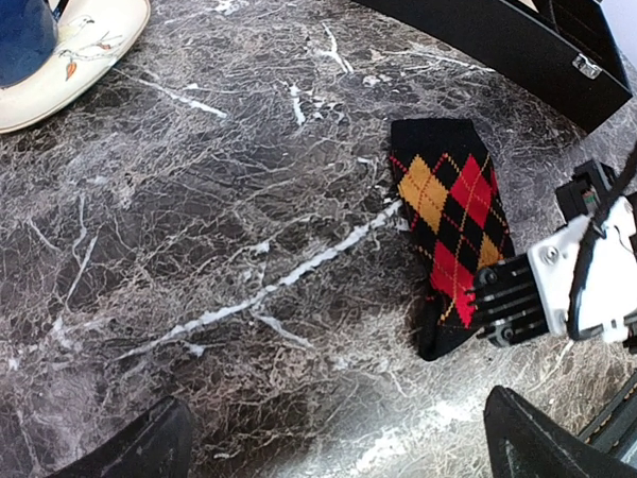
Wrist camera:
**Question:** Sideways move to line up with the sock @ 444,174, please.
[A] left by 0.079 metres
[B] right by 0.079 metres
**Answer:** B

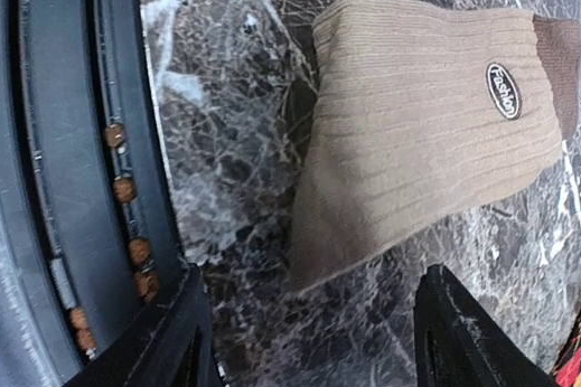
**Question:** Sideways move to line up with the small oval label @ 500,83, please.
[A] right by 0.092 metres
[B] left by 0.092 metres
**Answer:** A

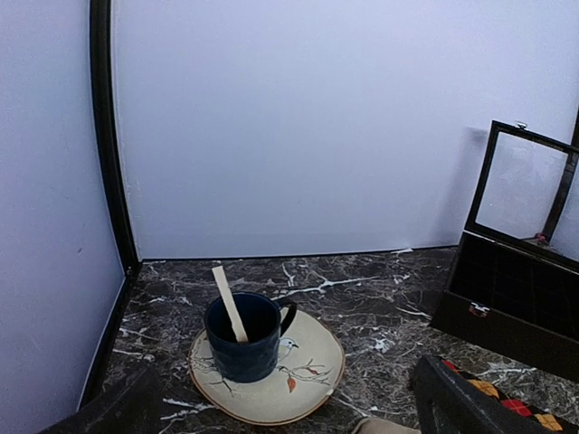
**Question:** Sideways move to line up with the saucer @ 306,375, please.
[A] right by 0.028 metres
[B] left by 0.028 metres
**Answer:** A

